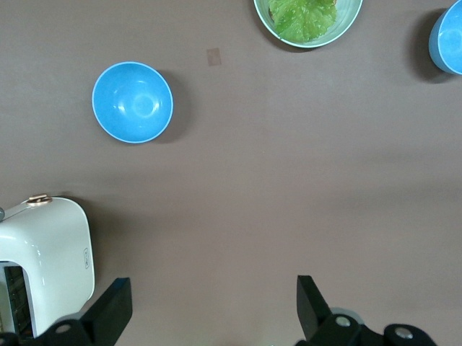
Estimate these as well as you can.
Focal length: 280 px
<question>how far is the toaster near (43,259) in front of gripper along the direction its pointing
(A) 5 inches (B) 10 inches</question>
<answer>(B)</answer>
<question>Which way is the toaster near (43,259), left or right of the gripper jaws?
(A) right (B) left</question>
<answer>(B)</answer>
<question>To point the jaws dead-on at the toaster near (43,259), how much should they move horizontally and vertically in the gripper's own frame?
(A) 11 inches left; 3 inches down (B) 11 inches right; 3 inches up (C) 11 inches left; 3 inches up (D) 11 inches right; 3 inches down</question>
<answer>(A)</answer>
